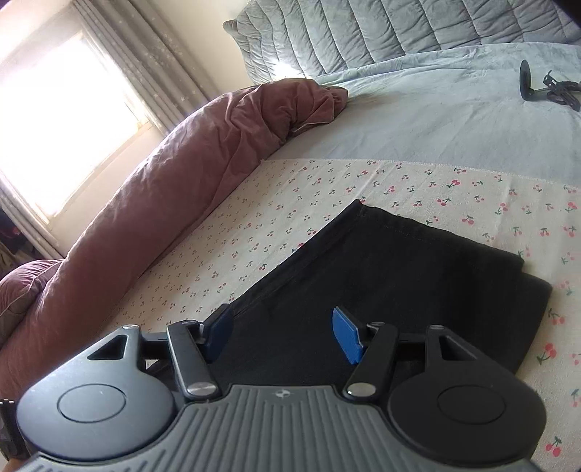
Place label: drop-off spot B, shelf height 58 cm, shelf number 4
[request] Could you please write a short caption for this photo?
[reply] A dark item of clothing lies on a floral-patterned sheet, with the gripper in the foreground.
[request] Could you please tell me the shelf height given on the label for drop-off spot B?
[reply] The shelf height given for drop-off spot B is 58 cm.
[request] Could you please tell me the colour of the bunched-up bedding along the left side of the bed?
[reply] It is a dusty reddish-brown, close to mauve.
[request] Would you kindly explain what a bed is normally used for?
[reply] A bed is normally used for sleeping or resting.
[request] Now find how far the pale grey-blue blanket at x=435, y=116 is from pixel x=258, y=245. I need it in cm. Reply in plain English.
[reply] My estimate is 39.7 centimeters.
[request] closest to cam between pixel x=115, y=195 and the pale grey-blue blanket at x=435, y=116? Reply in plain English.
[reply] That's the pale grey-blue blanket at x=435, y=116.
